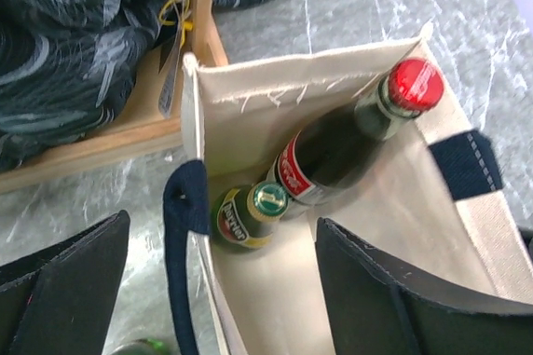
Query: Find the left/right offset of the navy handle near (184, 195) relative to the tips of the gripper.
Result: left by 18 millimetres
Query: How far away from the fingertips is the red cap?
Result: about 115 millimetres
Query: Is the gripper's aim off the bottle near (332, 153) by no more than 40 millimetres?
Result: no
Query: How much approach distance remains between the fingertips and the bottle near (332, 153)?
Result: about 91 millimetres
